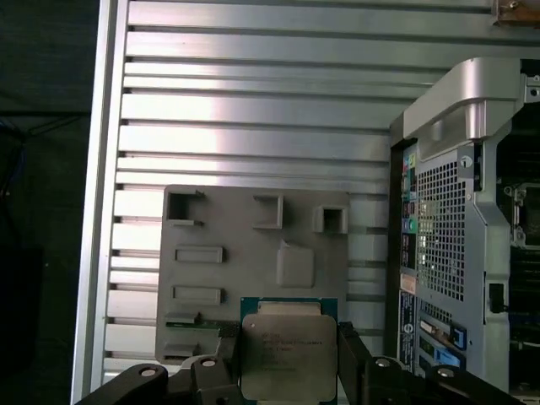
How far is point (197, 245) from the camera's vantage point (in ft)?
1.267

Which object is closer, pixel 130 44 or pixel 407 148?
pixel 407 148

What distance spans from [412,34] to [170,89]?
308 mm

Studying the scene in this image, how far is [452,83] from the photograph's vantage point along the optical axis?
0.252 metres

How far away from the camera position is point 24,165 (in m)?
1.284

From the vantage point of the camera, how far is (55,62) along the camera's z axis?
4.330 ft

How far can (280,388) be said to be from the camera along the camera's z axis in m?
0.149

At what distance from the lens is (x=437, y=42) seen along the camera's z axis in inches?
16.22

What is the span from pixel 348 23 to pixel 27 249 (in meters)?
1.351

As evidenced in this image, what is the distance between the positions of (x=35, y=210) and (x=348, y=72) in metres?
1.327

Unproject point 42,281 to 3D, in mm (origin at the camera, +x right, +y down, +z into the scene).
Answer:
(-852, 285, 1250)

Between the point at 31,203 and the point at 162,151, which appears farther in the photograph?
the point at 31,203

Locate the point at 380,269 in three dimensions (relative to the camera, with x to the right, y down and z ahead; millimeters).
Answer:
(132, 75, 395)

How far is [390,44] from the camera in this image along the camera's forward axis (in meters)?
0.411

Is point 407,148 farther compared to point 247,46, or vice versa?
point 247,46

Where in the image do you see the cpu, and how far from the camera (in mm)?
(287,353), 149 mm

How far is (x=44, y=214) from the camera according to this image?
127.2 cm

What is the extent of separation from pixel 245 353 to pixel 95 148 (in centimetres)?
35.4
